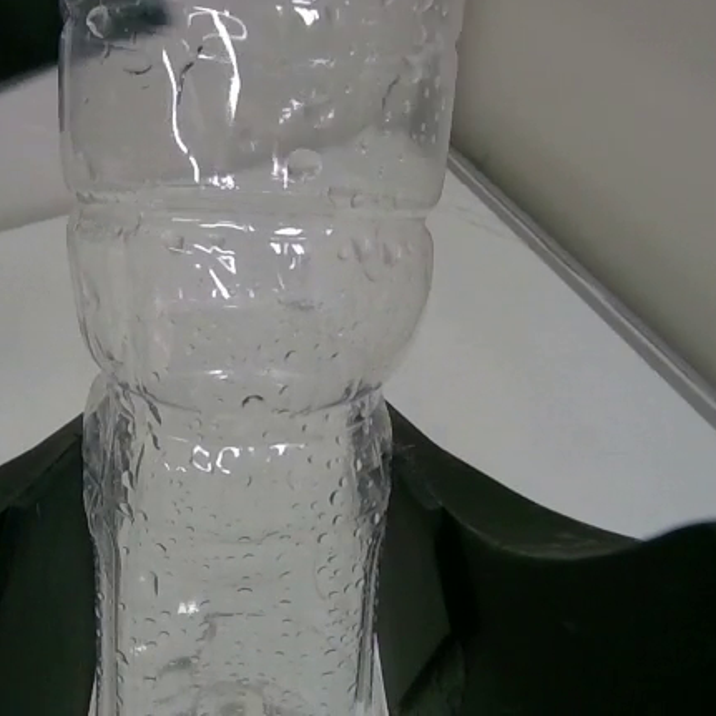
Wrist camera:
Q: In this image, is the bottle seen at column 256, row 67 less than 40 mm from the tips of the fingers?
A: nope
